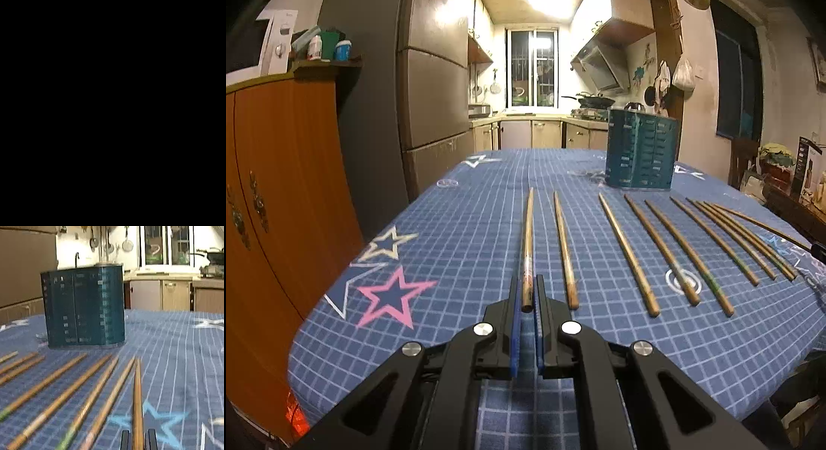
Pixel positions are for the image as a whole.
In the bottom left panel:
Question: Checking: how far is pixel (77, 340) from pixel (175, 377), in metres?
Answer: 0.207 m.

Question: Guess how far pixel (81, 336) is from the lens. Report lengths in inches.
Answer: 17.0 in.

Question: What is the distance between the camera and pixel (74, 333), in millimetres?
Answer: 433 mm.

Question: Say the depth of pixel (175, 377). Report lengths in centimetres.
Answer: 28.7 cm.

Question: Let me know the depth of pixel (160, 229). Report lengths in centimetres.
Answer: 333.7 cm.

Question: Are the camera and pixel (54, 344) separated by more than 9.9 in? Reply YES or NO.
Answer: YES.

